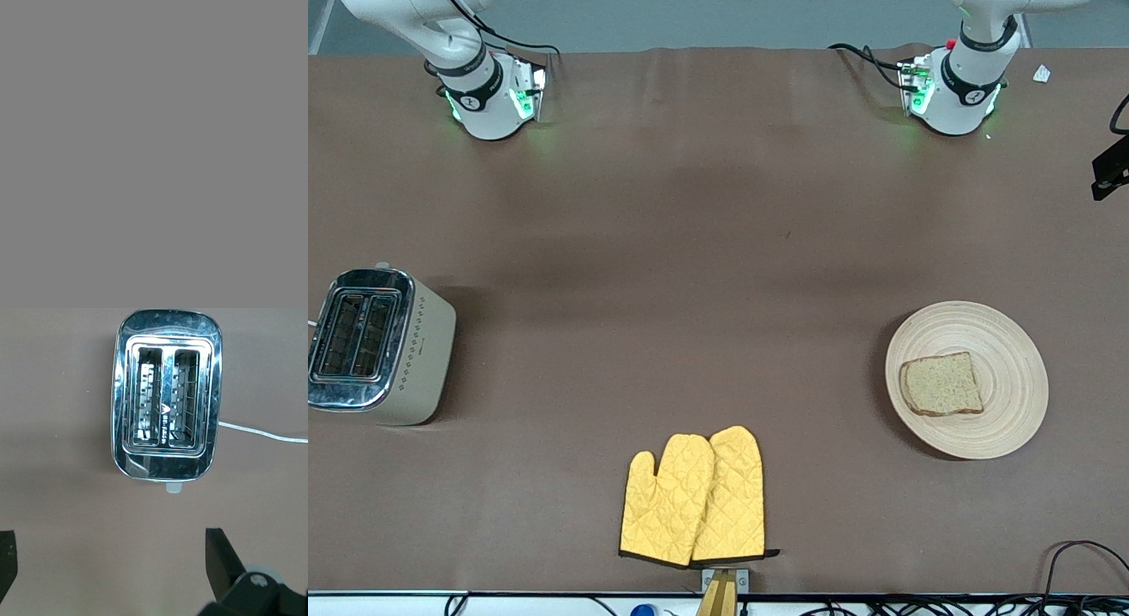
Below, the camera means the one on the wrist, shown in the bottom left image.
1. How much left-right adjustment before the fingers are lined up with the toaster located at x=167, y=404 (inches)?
Right: 2.5 inches
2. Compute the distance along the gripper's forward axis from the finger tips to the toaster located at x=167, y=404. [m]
About 0.306 meters
